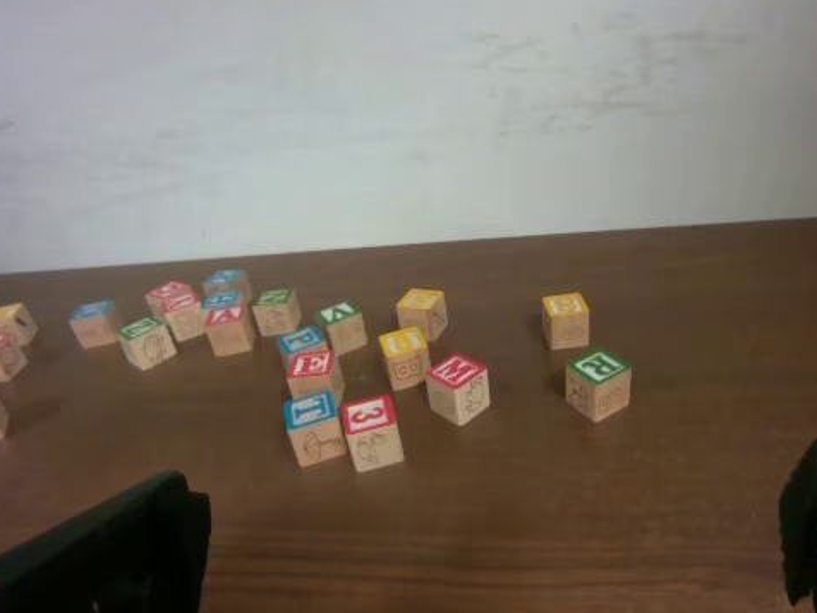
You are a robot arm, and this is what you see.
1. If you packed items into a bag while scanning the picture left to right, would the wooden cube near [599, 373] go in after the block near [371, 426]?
yes
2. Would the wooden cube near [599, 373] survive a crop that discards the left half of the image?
yes
